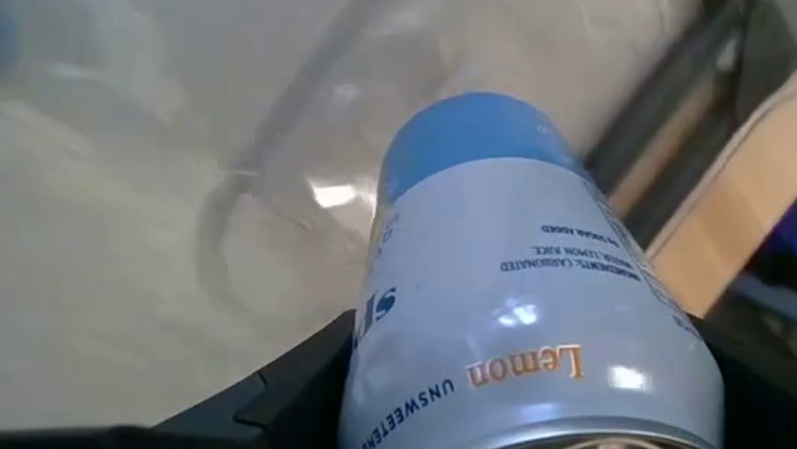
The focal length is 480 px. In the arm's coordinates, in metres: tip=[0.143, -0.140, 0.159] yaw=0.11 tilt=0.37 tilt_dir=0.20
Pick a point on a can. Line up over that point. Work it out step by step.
Can: pixel (532, 393)
Going straight down, the gripper lands at: (518, 330)
Error right in the image: about -0.019 m (measured in the arm's xy plane; from this camera angle, the point appears right of the landing spot)
Error up in the image: about 0.015 m (measured in the arm's xy plane; from this camera angle, the point appears below the landing spot)
Image right, in the arm's axes = (cos(yaw), sin(yaw)) = (cos(0.11), sin(0.11)) = (0.994, 0.110)
Image up, in the arm's axes = (-sin(yaw), cos(yaw)) = (-0.110, 0.994)
Move = error right * image right + error up * image up = -0.019 * (0.994, 0.110) + 0.015 * (-0.110, 0.994) = (-0.021, 0.013) m
New position = tip + move = (0.143, -0.140) + (-0.021, 0.013) = (0.122, -0.127) m
Distance to move = sqrt((-0.021)^2 + 0.013^2) = 0.025 m
Lined up before the move (within 0.02 m)? 0.025 >= 0.02, so no
